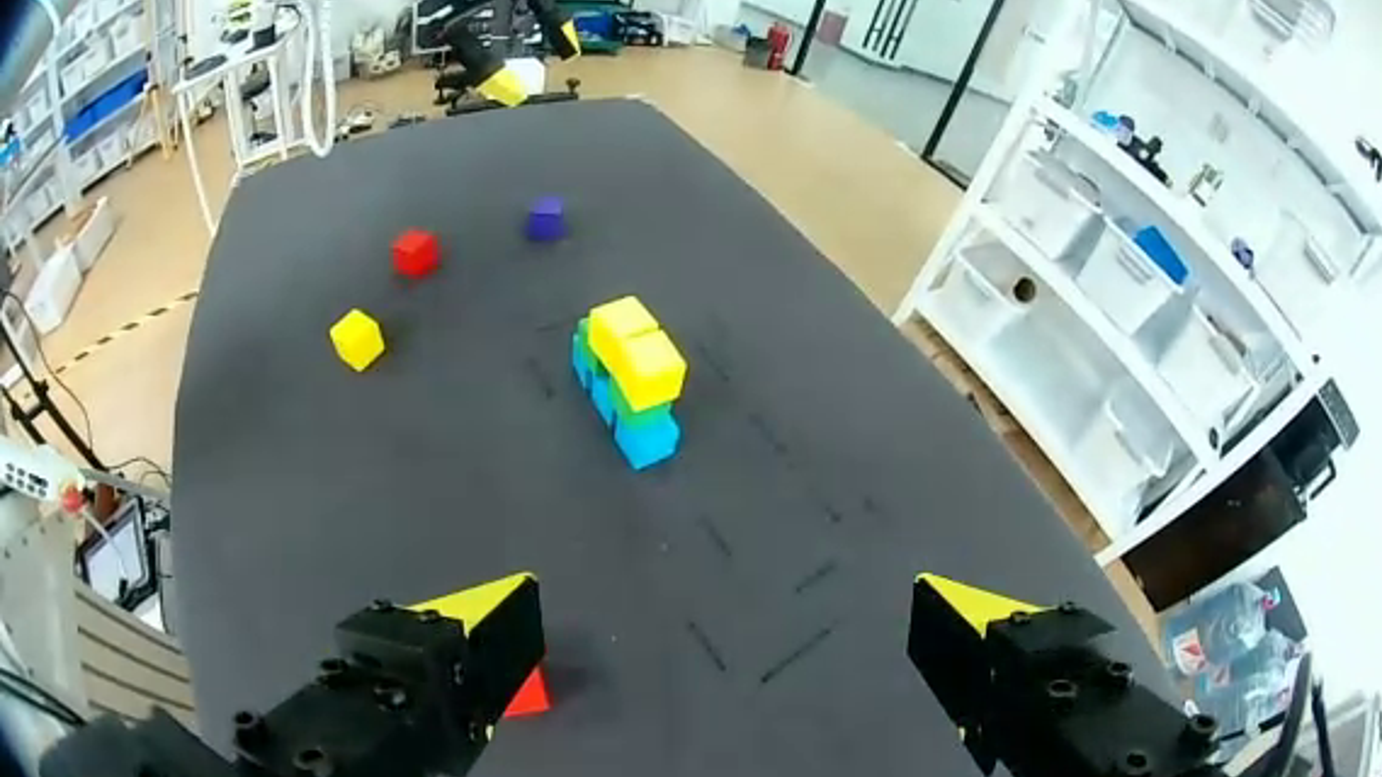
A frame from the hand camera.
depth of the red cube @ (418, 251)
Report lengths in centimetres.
Approx. 37.2 centimetres
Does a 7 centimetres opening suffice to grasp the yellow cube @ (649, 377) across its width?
Yes
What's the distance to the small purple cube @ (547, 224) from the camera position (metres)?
Approx. 0.449 metres
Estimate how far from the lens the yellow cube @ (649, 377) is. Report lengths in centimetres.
Approx. 27.7 centimetres
